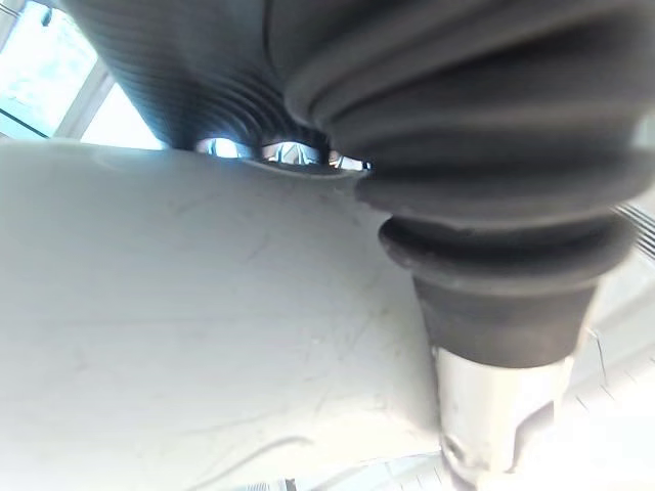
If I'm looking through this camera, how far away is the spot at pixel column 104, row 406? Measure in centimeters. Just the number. 6.4
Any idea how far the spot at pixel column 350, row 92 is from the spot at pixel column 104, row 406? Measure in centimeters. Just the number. 8.1
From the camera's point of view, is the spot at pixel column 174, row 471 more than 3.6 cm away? Yes.
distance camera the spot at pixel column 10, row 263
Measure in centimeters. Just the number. 6.9
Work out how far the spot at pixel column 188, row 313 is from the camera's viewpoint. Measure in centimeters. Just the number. 6.8
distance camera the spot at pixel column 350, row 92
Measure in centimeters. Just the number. 5.9
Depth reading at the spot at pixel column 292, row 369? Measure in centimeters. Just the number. 7.2
